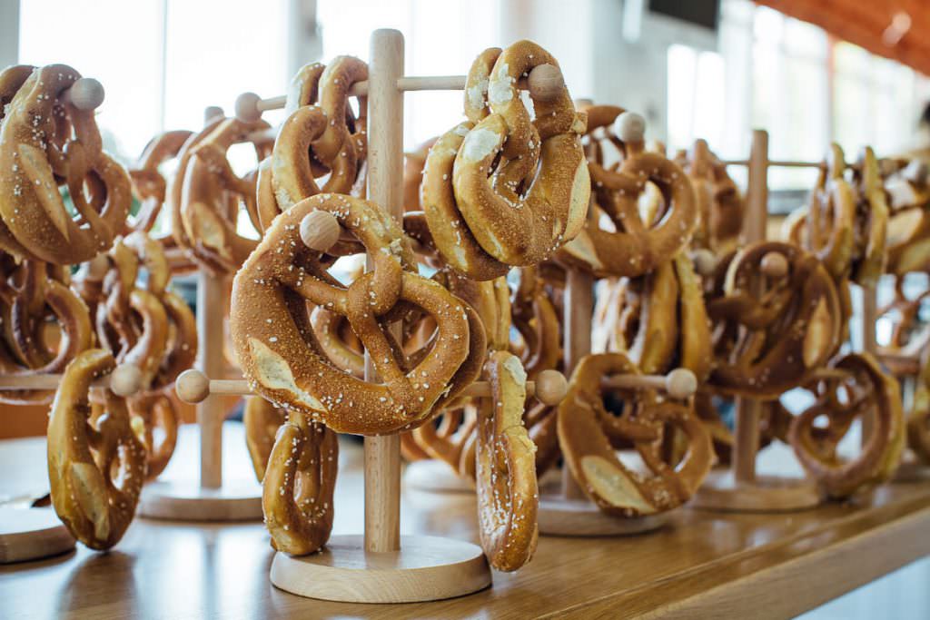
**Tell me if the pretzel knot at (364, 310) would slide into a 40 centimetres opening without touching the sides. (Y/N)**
Y.

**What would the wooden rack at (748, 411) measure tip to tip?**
~36.3 centimetres.

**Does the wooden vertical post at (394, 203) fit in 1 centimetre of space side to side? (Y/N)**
N.

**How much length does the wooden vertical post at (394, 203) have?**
~35.3 centimetres.

